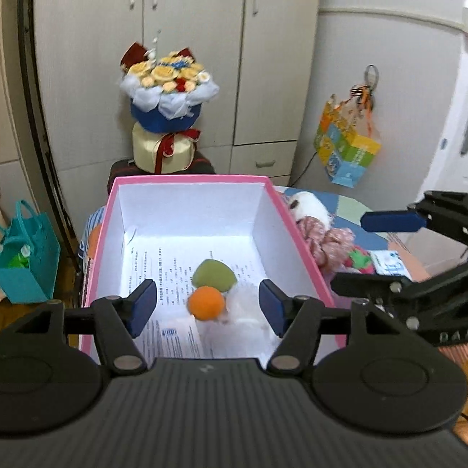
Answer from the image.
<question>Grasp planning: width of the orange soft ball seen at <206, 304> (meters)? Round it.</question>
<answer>Best guess: 0.04 meters.</answer>
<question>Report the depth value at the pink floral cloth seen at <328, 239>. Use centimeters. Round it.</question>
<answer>Depth: 33 centimeters.</answer>
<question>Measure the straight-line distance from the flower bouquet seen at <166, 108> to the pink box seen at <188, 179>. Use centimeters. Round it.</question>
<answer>approx 35 centimeters</answer>
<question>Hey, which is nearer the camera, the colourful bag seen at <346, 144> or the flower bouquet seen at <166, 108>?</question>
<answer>The flower bouquet sits closer.</answer>
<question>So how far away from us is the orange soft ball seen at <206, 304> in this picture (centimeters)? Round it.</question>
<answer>It's about 28 centimeters away.</answer>
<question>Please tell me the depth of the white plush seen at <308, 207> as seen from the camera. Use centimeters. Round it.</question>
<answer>Maybe 39 centimeters.</answer>
